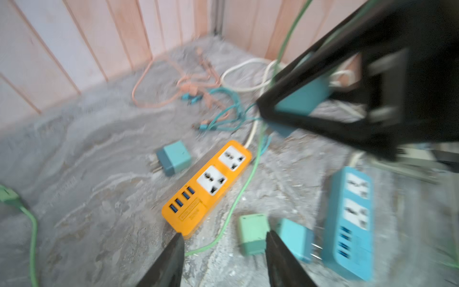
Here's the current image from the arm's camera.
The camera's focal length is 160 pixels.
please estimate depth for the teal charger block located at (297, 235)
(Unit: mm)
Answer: 216 millimetres.
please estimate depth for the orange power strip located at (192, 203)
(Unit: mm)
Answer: 217 millimetres.
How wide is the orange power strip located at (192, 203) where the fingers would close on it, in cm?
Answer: 5.0 centimetres.
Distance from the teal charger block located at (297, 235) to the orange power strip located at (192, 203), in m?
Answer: 0.147 metres.
